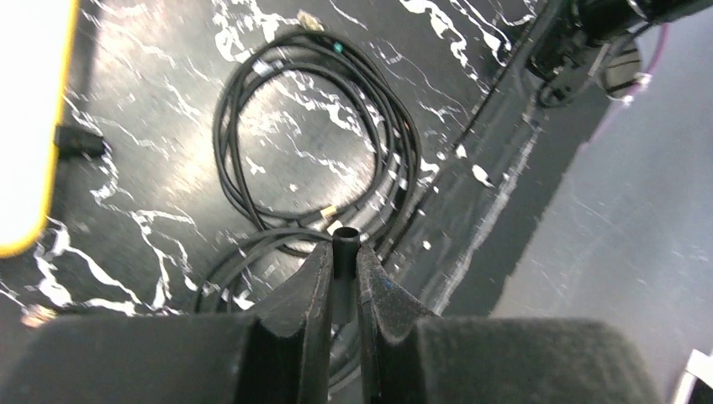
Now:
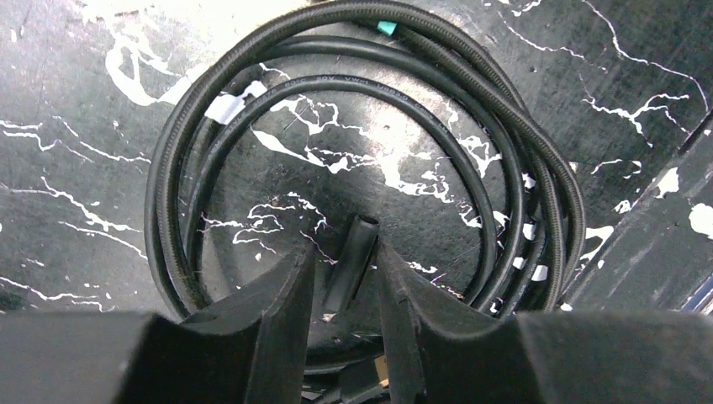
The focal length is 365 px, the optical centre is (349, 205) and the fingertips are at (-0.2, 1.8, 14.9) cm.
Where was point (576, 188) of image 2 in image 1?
[418, 133]
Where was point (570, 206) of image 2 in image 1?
[415, 144]
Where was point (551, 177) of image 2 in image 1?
[405, 127]
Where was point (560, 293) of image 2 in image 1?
[415, 198]
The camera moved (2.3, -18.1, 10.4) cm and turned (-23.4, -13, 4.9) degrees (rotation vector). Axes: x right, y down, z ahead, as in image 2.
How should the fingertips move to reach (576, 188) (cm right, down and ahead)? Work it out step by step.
In image 1: (418, 133)
Lens distortion: small
With the camera's turn undone = (418, 133) rotated by (23.4, 13, -4.9) degrees = (519, -74)
Disparity in y = -74 − 188 = -262 px
Pixels from centre = -74 − 205 = -279 px
Depth = (focal length × move down − pixels from centre × move ahead) / disparity = (365 × (-18.1) − (-279) × 10.4) / (-262) = (-6606.5 − (-2901.6)) / (-262) = -3704.9 / (-262) = 14.1 cm
Right of the camera = (x − centre x) × depth / focal length = (576 − 349) × 14.1 / 365 = 8.8 cm
Down from the camera = (y − centre y) × depth / focal length = (188 − 205) × 14.1 / 365 = -0.7 cm
From the fingertips = (right, down, depth) − fingertips = (8.8, -0.7, 14.1) − (-0.2, 1.8, 14.9) = (9.0, -2.5, -0.8) cm
Between the fingers? no
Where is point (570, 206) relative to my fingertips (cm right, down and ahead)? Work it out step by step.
In image 1: (415, 144)
Lens distortion: small
With the camera's turn undone = (415, 144) rotated by (23.4, 13, -4.9) degrees = (514, -56)
Disparity in y = -56 − 206 = -262 px
Pixels from centre = -56 − 205 = -261 px
Depth = (focal length × move down − pixels from centre × move ahead) / disparity = (365 × (-18.1) − (-261) × 10.4) / (-262) = (-6606.5 − (-2714.4)) / (-262) = -3892.1 / (-262) = 14.9 cm
Right of the camera = (x − centre x) × depth / focal length = (570 − 349) × 14.9 / 365 = 9.0 cm
Down from the camera = (y − centre y) × depth / focal length = (206 − 205) × 14.9 / 365 = 0.0 cm
From the fingertips = (right, down, depth) − fingertips = (9.0, 0.0, 14.9) − (-0.2, 1.8, 14.9) = (9.2, -1.8, 0.0) cm
Between the fingers? no
